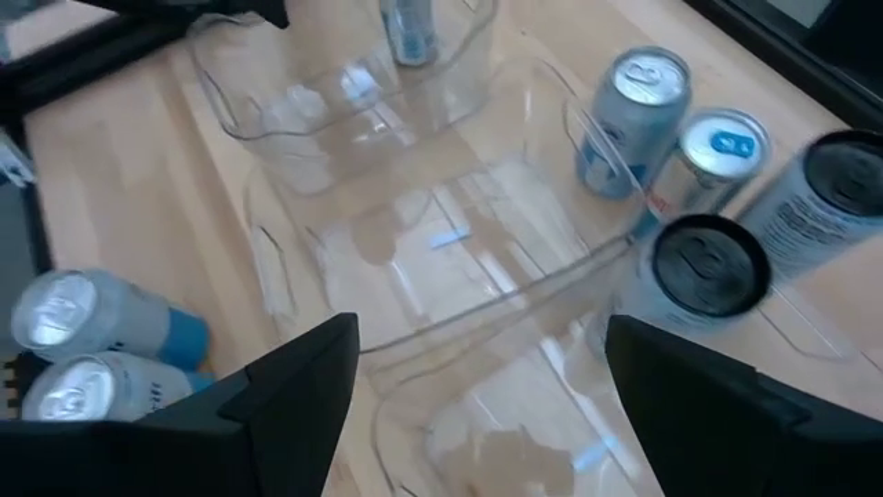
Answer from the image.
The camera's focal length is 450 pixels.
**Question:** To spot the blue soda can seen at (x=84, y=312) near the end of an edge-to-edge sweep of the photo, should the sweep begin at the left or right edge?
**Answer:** Right.

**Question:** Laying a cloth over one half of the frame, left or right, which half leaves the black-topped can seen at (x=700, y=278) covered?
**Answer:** Right.

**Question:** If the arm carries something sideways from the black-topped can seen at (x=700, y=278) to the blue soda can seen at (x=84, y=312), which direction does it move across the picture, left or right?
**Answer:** Left.

